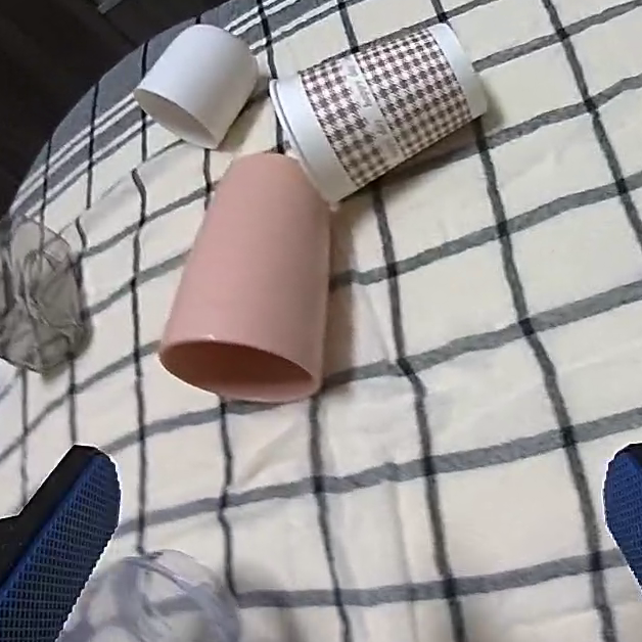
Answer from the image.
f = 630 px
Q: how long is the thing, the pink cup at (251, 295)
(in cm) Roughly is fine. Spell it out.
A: Twelve centimetres
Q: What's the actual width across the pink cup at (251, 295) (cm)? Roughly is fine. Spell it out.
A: Seven centimetres
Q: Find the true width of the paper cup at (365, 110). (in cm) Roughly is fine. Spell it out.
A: Six centimetres
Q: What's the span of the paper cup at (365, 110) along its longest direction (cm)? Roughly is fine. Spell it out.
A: Nine centimetres
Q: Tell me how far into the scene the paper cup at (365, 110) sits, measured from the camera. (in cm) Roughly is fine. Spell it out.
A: Twenty-eight centimetres
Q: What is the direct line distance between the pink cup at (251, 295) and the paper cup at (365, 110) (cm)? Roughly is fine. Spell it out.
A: Ten centimetres
